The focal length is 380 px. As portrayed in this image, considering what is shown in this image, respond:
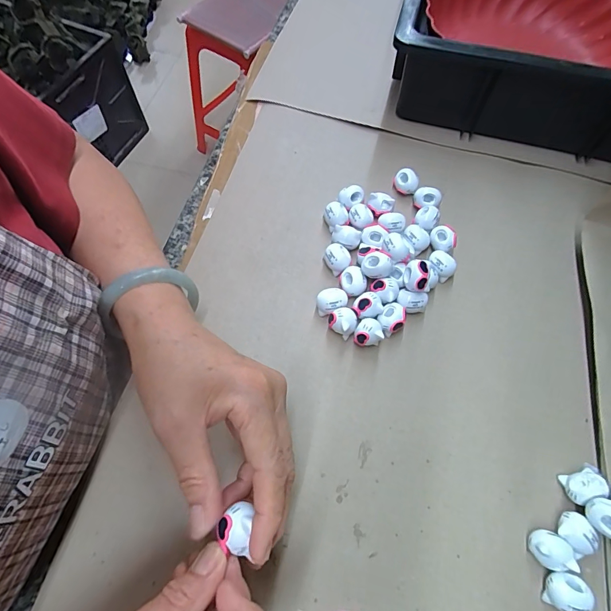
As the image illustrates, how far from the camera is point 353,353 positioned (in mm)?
310

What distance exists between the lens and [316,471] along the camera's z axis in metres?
0.268

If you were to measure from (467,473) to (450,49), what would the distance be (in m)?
0.360

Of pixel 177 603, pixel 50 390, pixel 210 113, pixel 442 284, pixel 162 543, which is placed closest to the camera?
pixel 177 603

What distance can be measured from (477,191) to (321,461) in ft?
1.024

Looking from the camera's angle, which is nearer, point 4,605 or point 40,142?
point 4,605

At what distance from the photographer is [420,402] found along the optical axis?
0.970ft

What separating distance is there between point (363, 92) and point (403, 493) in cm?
137.7

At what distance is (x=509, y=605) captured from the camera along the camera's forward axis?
0.244 meters

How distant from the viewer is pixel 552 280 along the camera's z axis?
348mm

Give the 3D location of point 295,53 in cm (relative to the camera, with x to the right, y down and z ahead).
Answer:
(-3.5, -89.2, 131.7)

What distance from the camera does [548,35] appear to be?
522 millimetres

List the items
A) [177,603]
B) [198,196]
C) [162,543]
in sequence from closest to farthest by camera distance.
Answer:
1. [177,603]
2. [162,543]
3. [198,196]

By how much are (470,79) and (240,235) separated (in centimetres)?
26.8

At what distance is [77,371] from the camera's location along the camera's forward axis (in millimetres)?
217

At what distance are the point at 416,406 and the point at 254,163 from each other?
288mm

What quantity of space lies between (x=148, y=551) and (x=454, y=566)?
201 mm

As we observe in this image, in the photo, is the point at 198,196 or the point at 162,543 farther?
the point at 198,196

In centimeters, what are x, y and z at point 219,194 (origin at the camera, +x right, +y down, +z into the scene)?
(-8.6, -11.2, 37.7)

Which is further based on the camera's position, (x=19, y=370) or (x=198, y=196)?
(x=198, y=196)

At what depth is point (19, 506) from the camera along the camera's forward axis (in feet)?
0.629

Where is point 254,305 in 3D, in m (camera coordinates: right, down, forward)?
(-0.044, 0.000, 0.327)

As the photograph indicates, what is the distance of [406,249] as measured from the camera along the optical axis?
32.0cm
